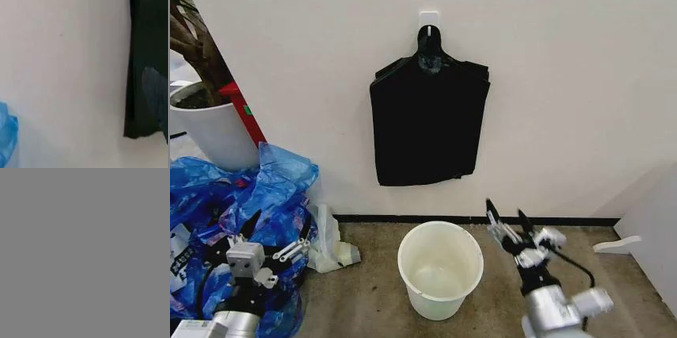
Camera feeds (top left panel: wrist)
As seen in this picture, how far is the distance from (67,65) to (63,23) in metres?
0.073

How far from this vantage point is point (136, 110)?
0.450 metres

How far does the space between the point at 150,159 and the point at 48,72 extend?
12.37 inches

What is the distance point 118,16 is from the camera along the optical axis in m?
0.490

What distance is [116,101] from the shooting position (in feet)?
1.783

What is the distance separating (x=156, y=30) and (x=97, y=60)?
135 millimetres

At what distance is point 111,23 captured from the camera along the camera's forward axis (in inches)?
19.40

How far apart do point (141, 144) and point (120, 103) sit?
10.2 cm

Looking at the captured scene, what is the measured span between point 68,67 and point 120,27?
133 mm

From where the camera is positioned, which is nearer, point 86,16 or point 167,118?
point 167,118

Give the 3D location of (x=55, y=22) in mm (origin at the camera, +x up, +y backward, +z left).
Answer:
(102, -470, 64)

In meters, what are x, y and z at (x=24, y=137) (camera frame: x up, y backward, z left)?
(-0.103, -0.528, 0.151)

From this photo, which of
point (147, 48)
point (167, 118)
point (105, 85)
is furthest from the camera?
point (105, 85)

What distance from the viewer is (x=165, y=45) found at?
1.443ft

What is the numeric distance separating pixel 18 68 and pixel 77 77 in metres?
0.142

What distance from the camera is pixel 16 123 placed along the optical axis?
51.0cm

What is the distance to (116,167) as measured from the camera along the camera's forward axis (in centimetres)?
58.9

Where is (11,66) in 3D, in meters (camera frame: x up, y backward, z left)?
(0.030, -0.477, 0.169)

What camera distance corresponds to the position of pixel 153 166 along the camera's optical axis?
0.604 metres

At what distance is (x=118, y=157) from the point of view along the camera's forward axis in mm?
583

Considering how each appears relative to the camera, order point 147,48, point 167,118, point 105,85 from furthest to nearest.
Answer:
point 105,85 → point 147,48 → point 167,118
